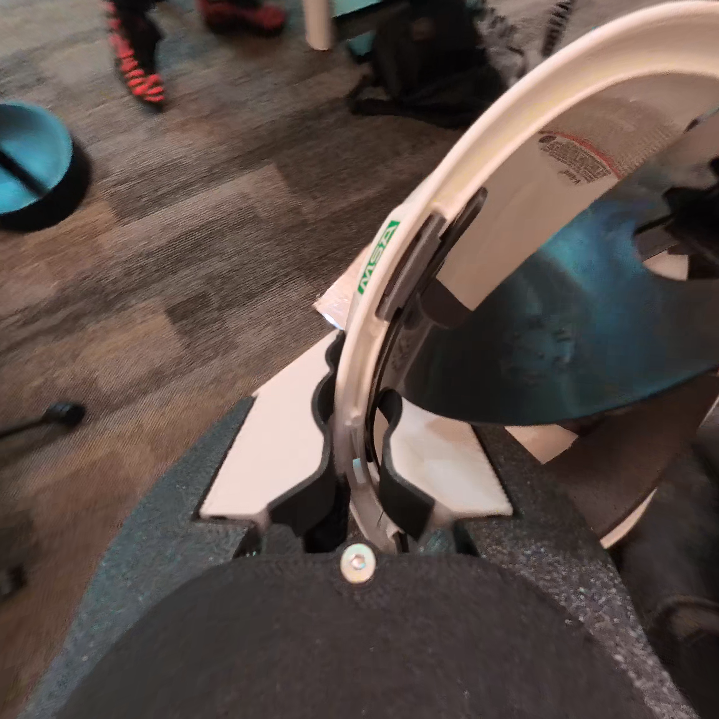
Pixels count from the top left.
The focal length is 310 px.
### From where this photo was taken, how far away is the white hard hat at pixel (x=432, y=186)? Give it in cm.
Approximately 8.0 centimetres.

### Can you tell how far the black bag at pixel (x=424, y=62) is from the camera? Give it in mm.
Approximately 984 millimetres.

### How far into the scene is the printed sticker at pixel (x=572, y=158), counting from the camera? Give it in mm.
Approximately 111 millimetres.

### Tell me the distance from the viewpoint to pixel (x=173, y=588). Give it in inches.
Approximately 2.0 inches.

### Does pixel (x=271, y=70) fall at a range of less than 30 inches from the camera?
No.

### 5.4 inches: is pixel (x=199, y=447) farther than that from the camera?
No.

